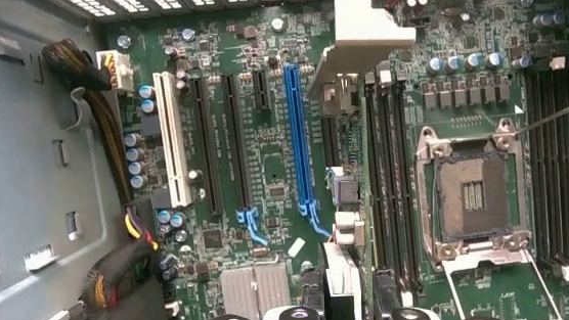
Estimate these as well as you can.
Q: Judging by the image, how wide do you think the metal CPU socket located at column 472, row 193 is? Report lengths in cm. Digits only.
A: 5.1
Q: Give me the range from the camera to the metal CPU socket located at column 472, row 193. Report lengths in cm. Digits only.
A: 28.1
